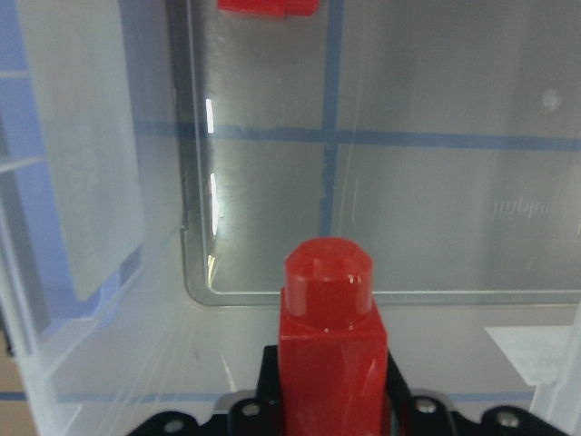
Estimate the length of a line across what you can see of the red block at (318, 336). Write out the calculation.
True size ≈ 3.0 cm
Opposite edges: (280, 336), (387, 336)
Apparent size = 387 - 280 = 107 px
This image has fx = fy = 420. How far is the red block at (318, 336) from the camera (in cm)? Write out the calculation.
Depth = focal length · true size / apparent size = 420 · 3.0 / 107 = 11.8 cm
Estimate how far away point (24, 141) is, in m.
0.140
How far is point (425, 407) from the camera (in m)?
0.111
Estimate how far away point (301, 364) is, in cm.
11.8
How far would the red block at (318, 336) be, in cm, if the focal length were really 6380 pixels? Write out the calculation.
Depth = focal length · true size / apparent size = 6380 · 3.0 / 107 = 178.9 cm
